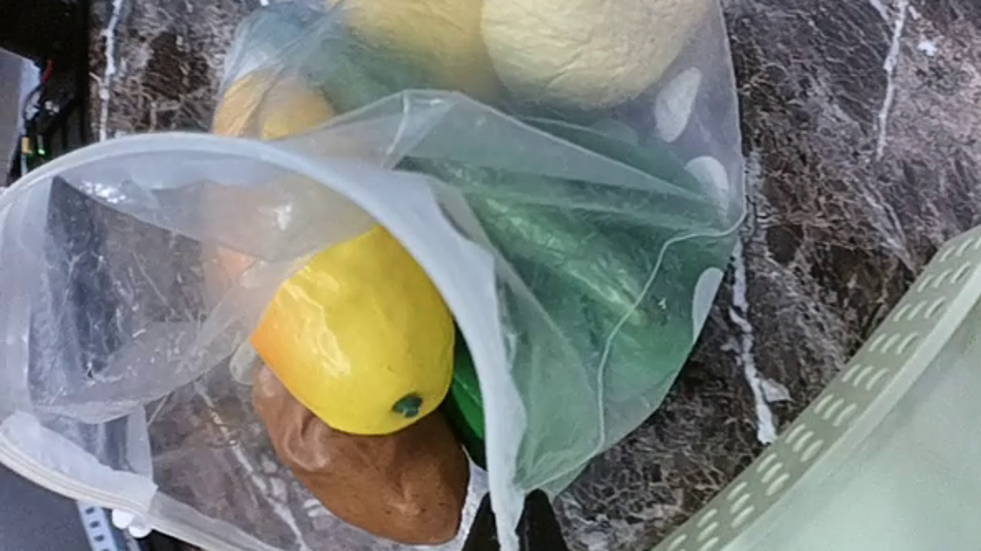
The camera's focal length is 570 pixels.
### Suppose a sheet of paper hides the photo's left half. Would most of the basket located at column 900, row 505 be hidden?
no

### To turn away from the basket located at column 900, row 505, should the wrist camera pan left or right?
left

